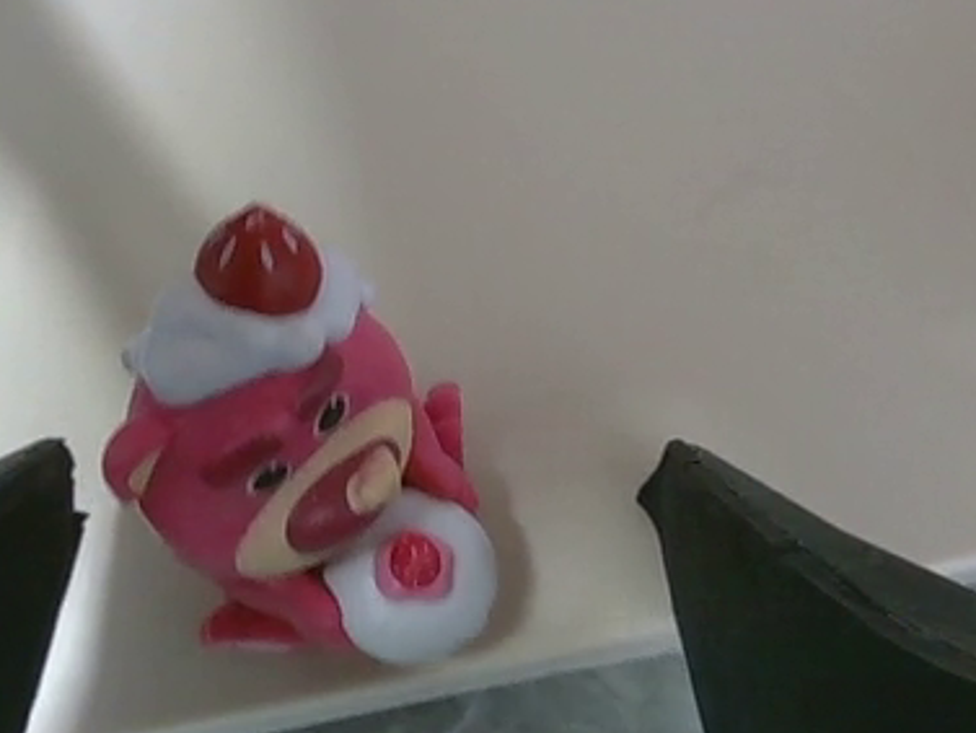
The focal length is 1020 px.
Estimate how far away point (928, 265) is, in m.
0.16
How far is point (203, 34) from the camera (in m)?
0.20
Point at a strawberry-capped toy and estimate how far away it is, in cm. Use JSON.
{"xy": [280, 451], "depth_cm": 11.1}
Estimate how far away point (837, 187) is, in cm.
16.9
